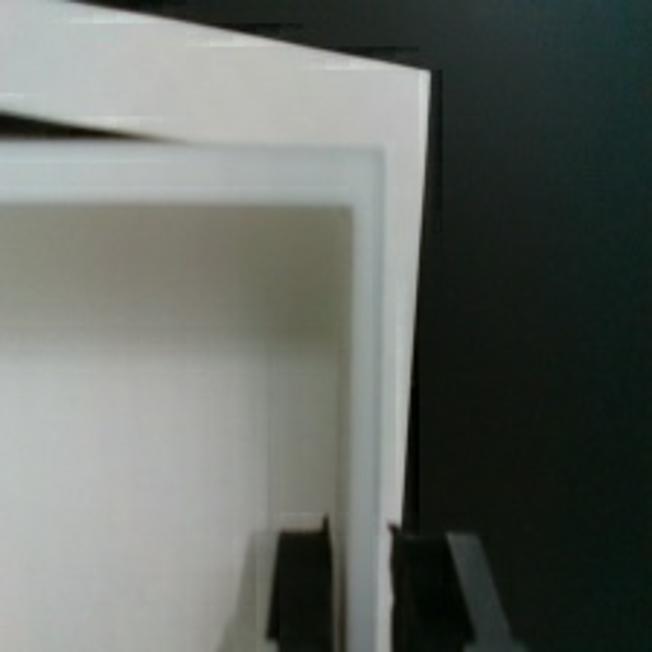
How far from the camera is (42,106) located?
5.64 inches

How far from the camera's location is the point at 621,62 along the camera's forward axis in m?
0.181

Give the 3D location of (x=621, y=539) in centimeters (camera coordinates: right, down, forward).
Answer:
(12.4, 5.3, 19.6)

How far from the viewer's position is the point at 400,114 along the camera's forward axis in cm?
15.0

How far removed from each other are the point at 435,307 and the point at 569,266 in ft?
0.181

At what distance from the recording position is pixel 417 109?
0.493 feet

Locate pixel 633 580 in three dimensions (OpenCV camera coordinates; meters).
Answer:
(0.130, 0.063, 0.198)

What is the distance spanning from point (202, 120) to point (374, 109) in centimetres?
5.5

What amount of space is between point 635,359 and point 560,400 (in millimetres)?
33

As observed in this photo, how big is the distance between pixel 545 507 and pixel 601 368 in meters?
0.040

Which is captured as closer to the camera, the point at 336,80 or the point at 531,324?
the point at 336,80

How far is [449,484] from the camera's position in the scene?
0.623 feet

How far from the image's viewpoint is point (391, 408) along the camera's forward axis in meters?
0.157

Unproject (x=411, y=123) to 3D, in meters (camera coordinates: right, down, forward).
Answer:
(0.027, -0.036, 0.150)

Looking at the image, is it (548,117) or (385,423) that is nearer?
(385,423)

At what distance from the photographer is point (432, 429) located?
0.187 metres

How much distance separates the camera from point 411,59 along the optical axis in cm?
17.5

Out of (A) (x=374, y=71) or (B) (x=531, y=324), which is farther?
(B) (x=531, y=324)

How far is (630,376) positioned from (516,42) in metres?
0.091

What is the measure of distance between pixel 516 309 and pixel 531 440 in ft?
0.104

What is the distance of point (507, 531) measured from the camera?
19.3cm
